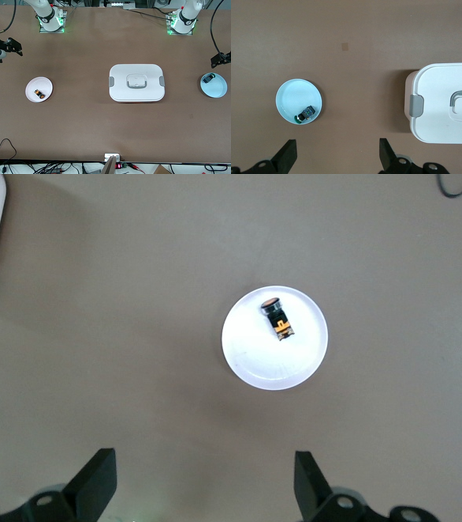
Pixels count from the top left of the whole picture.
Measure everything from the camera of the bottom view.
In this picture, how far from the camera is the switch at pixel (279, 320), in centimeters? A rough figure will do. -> The switch at pixel (279, 320) sits about 52 cm away.
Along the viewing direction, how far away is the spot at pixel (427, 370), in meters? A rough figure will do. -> 0.55 m from the camera.
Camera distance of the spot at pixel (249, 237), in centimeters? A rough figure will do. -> 52 cm from the camera.
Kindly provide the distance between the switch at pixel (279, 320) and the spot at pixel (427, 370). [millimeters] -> Close to 290 mm.
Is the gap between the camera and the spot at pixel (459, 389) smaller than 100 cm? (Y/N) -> Y
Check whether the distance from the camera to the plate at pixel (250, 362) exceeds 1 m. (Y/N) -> N
